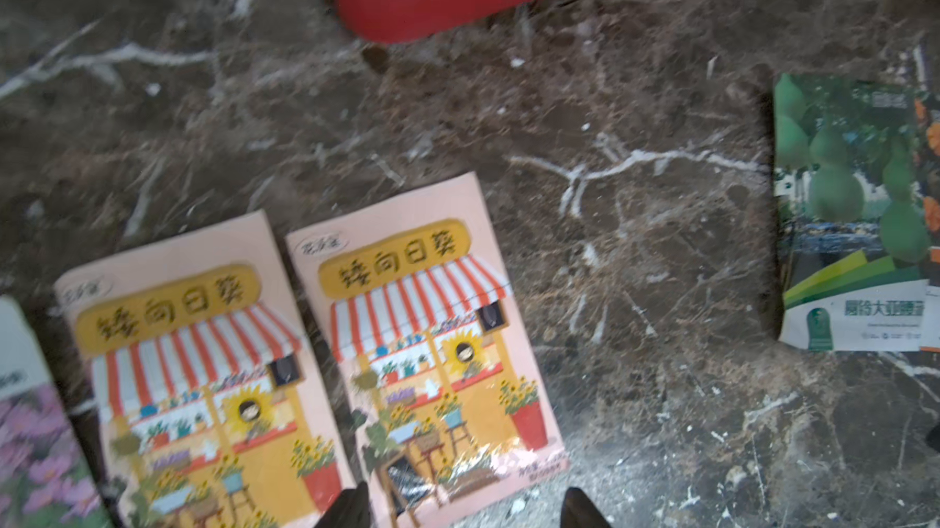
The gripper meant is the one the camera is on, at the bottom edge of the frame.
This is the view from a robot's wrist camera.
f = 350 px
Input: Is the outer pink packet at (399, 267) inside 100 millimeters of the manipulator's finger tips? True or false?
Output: False.
